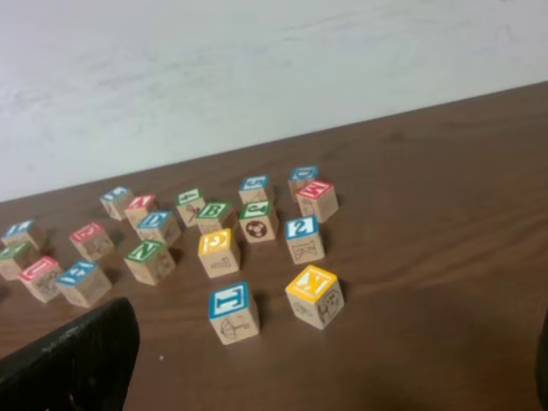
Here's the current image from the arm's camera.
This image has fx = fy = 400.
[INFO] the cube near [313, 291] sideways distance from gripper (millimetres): left by 15
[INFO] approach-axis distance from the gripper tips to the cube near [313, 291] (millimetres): 164
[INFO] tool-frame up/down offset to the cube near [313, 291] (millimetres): down by 121
